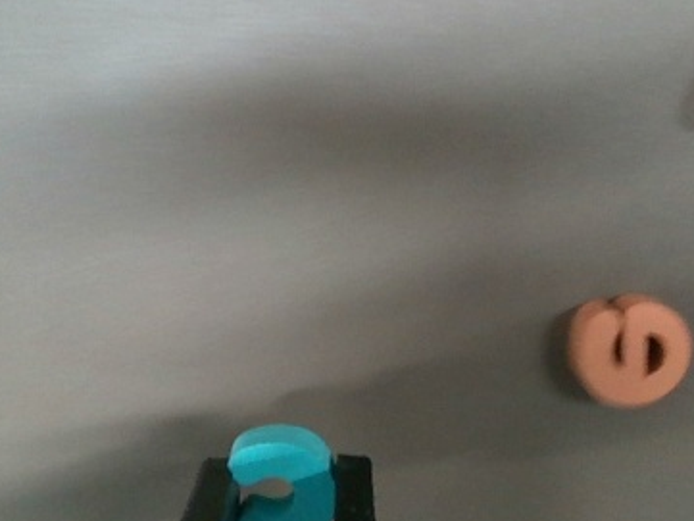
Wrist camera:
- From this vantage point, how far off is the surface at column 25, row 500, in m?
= 0.184
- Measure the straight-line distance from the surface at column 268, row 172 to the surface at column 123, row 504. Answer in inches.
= 3.6
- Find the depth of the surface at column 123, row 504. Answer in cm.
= 18.5
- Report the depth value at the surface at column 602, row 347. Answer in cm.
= 17.1
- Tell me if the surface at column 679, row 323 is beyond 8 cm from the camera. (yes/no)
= yes
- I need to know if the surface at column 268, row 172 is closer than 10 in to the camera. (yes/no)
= yes
